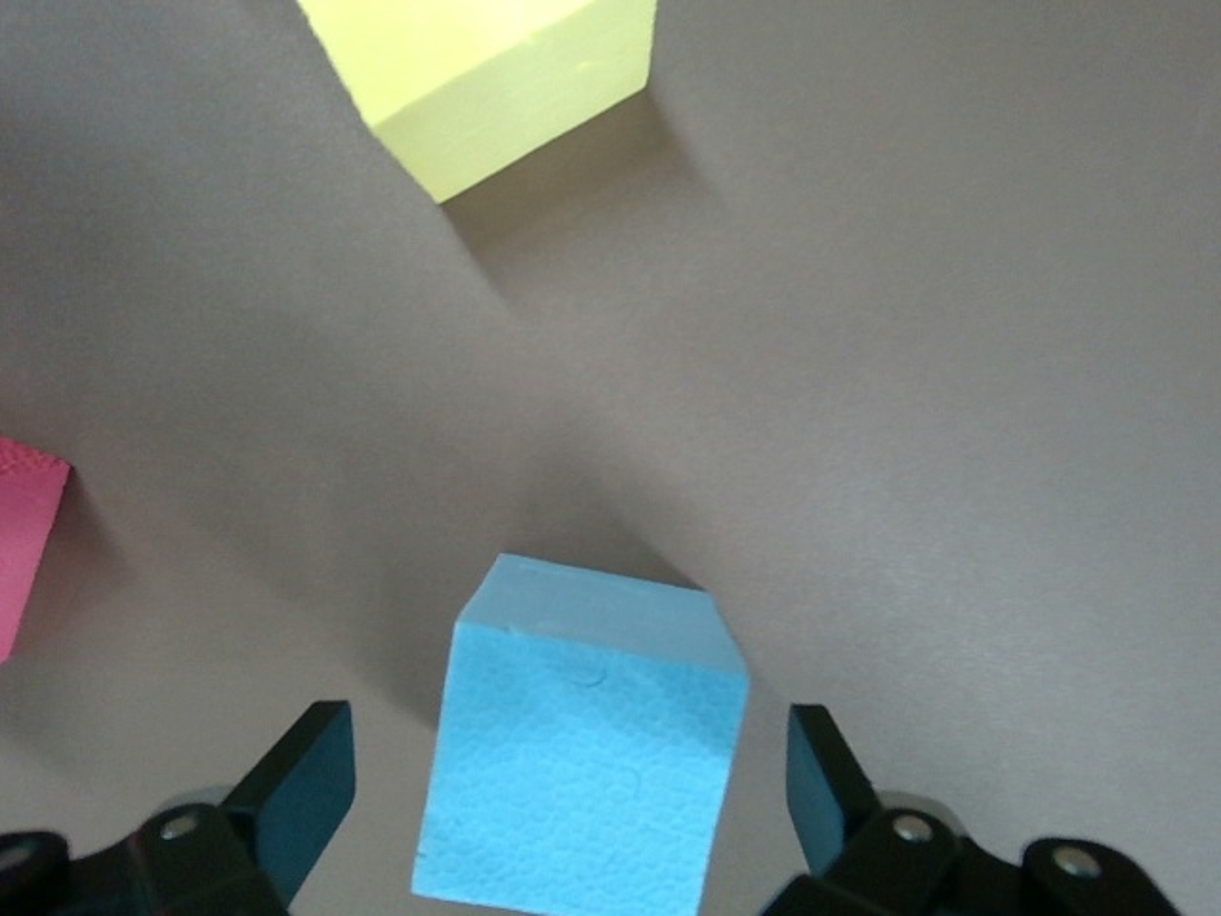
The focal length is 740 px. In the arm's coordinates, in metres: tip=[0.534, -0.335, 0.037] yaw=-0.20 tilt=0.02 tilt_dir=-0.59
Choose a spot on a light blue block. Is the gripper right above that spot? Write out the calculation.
Light blue block: pixel (596, 705)
Where the gripper would land: (570, 745)
Gap right in the picture: about 0.007 m
Gap up in the picture: about 0.017 m
Picture right, in the arm's axes = (cos(yaw), sin(yaw)) = (cos(-0.20), sin(-0.20)) = (0.980, -0.199)
Picture up, in the arm's axes = (-sin(yaw), cos(yaw)) = (0.199, 0.980)
Move = gap right * picture right + gap up * picture up = 0.007 * (0.980, -0.199) + 0.017 * (0.199, 0.980) = (0.010, 0.015) m
Target = tip + move = (0.534, -0.335) + (0.010, 0.015) = (0.544, -0.320) m
Length of the move = sqrt(0.010^2 + 0.015^2) = 0.018 m
Lined up (within 0.02 m)? 0.018 < 0.02, so yes
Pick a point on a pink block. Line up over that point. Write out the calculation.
Pink block: pixel (31, 476)
Where the gripper would land: (570, 745)
Gap right in the picture: about -0.138 m
Gap up in the picture: about 0.060 m
Picture right, in the arm's axes = (cos(yaw), sin(yaw)) = (cos(-0.20), sin(-0.20)) = (0.980, -0.199)
Picture up, in the arm's axes = (-sin(yaw), cos(yaw)) = (0.199, 0.980)
Move = gap right * picture right + gap up * picture up = -0.138 * (0.980, -0.199) + 0.060 * (0.199, 0.980) = (-0.123, 0.086) m
Target = tip + move = (0.534, -0.335) + (-0.123, 0.086) = (0.411, -0.249) m
Length of the move = sqrt((-0.123)^2 + 0.086^2) = 0.150 m
Lined up to begin with (within 0.02 m)? 0.150 >= 0.02, so no
